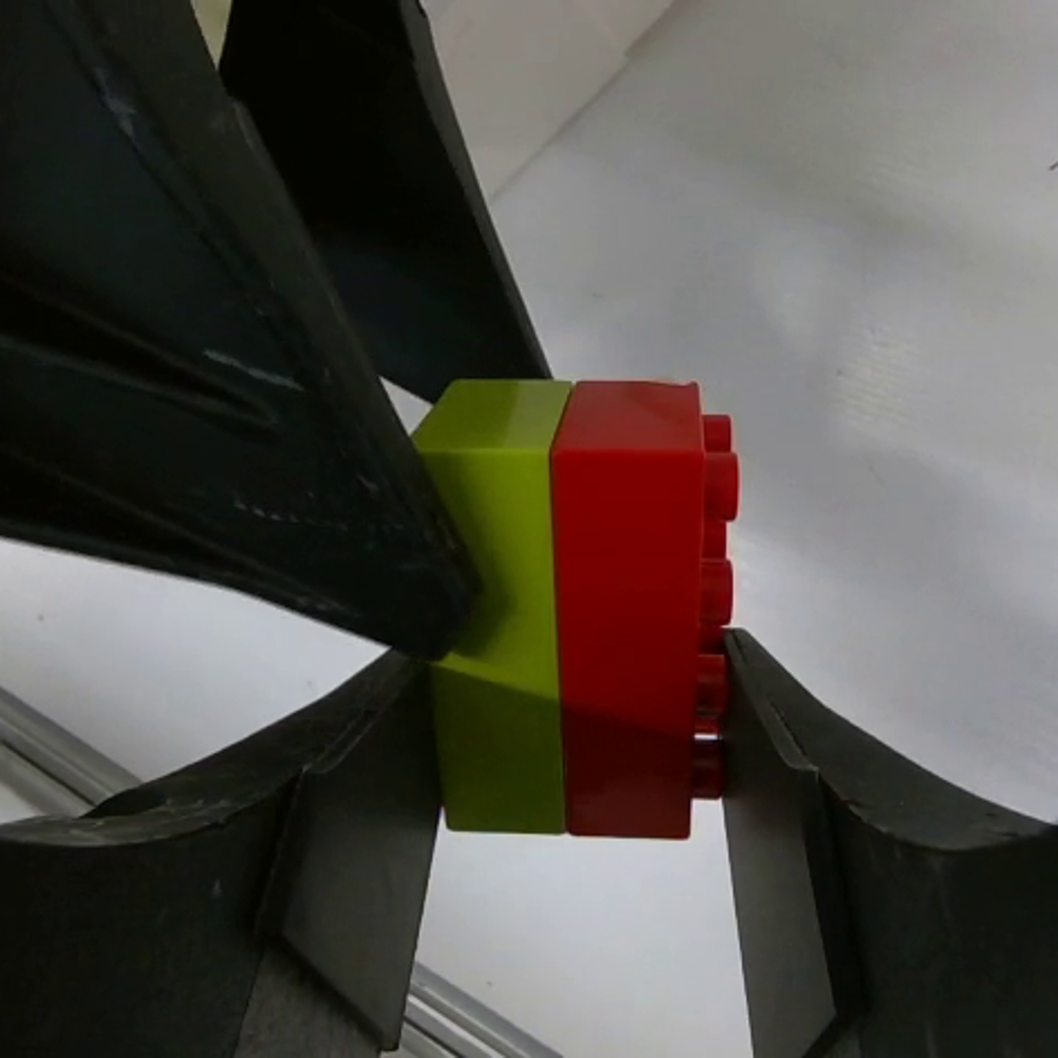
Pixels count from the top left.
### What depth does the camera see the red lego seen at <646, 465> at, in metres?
The camera is 0.108 m from the red lego seen at <646, 465>.

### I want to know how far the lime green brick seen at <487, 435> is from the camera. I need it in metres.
The camera is 0.113 m from the lime green brick seen at <487, 435>.

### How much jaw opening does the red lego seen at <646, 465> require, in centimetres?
My estimate is 2.3 cm.

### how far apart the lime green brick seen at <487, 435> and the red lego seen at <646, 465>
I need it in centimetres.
I'd say 2.1 cm.

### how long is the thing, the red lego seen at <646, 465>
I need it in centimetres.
About 6.7 cm.

